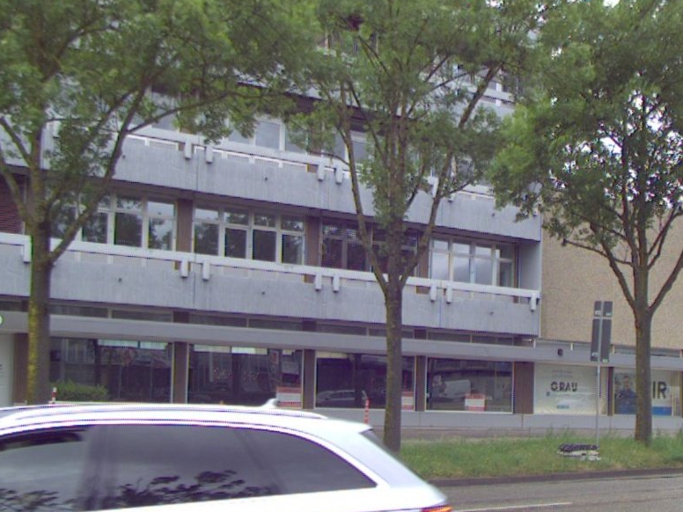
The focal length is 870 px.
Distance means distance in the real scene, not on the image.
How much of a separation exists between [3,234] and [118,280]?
366cm

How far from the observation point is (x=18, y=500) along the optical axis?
442 cm

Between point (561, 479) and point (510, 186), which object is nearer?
point (561, 479)

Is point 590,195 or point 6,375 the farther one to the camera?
point 6,375

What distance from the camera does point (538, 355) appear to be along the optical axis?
37.5 meters

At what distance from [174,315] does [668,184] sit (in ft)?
56.9

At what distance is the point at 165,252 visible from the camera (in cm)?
2911

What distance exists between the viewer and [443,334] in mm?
33310

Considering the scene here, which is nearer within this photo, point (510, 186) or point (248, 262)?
point (510, 186)

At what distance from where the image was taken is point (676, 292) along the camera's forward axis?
138 feet

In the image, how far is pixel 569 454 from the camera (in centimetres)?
1764

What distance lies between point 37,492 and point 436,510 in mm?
2040

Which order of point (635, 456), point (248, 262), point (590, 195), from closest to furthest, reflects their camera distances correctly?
point (635, 456) < point (590, 195) < point (248, 262)

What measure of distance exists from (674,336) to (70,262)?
28.8m

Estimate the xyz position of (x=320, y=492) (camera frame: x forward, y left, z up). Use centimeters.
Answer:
(406, 10, -109)

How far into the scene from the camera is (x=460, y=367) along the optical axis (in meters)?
40.3

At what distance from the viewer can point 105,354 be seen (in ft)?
150

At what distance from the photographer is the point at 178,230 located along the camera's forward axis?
30876mm

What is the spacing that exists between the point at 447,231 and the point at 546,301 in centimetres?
577

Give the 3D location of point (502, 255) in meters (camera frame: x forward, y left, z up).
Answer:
(37.60, -6.97, -0.02)

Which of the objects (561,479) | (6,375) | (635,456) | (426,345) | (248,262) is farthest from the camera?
(426,345)

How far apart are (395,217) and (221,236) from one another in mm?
14497

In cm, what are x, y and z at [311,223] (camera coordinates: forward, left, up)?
(3329, 113, 111)
